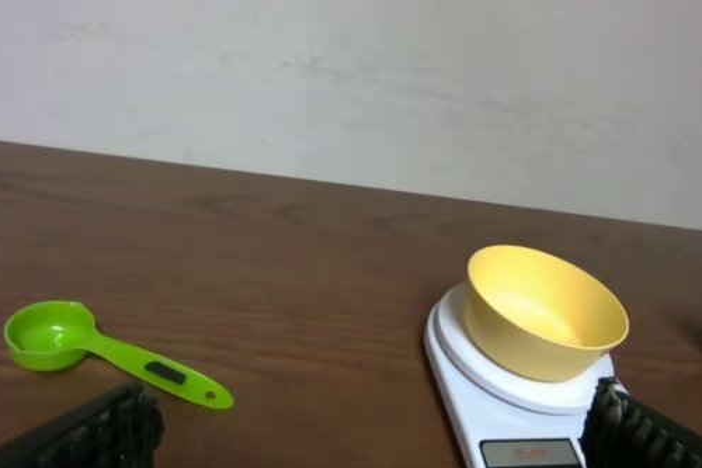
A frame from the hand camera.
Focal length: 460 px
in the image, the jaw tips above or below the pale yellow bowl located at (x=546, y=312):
below
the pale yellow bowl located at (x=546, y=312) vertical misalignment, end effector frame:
14 cm down
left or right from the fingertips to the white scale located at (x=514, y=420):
right
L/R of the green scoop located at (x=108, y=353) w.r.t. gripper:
left
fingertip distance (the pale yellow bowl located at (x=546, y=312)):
32 cm
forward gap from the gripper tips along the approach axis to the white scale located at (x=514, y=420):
15 cm
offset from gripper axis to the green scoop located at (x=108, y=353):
17 cm left / 11 cm down
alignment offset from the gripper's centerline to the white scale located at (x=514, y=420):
9 cm right / 16 cm down
